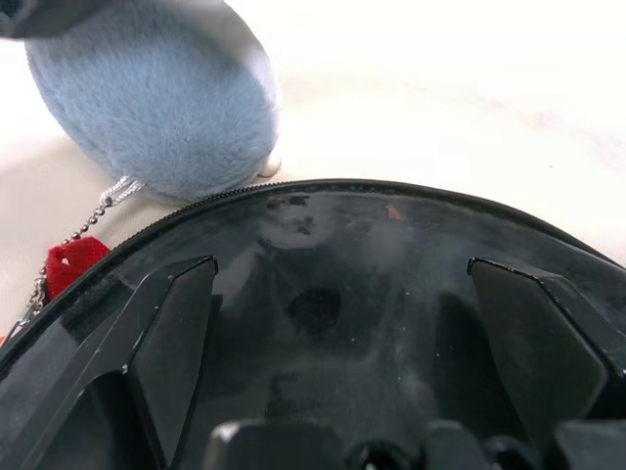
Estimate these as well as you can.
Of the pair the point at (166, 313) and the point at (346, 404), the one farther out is the point at (346, 404).
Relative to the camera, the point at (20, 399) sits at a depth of 9 cm.
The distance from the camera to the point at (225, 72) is 12 cm.
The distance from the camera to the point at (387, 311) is 11 cm.
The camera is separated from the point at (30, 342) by 10 cm.
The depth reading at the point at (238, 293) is 11 cm.
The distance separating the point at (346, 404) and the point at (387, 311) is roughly 3 cm.
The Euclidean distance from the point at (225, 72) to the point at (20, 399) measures 10 cm.
